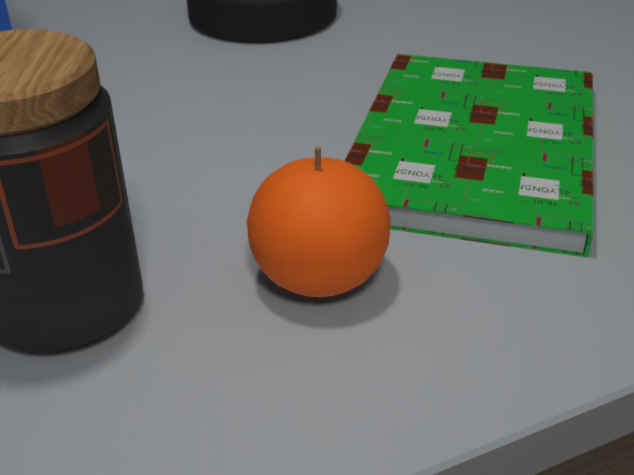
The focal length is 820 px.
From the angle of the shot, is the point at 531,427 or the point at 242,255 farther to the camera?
the point at 242,255

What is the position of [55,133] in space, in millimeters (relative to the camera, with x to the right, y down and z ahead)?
(-90, -36, 282)

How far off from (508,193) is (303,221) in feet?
0.42

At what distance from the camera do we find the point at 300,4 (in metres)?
0.59

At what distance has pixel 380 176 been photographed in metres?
0.42

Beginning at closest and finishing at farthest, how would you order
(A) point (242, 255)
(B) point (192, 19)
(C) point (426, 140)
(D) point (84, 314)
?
1. (D) point (84, 314)
2. (A) point (242, 255)
3. (C) point (426, 140)
4. (B) point (192, 19)

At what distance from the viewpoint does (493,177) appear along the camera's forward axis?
41.5 centimetres

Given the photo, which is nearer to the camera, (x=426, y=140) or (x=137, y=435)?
(x=137, y=435)

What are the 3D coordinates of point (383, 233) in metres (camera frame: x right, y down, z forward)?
(0.028, -0.002, 0.341)

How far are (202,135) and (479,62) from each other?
0.620 feet

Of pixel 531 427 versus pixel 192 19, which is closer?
pixel 531 427

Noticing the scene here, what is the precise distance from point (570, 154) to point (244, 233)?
0.18 metres

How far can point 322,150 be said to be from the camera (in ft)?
1.54

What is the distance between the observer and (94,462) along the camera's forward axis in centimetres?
28.8

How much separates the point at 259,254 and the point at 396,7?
385 mm

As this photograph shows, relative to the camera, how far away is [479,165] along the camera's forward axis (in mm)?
425

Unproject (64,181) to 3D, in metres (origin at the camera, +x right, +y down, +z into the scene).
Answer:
(-0.090, -0.020, 0.289)

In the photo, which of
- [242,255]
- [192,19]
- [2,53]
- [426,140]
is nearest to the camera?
[2,53]

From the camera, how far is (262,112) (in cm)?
51.0

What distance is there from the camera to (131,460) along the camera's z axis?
0.946ft

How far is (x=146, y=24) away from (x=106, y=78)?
0.331ft

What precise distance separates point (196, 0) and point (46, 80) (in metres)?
0.35

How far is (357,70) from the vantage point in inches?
22.04
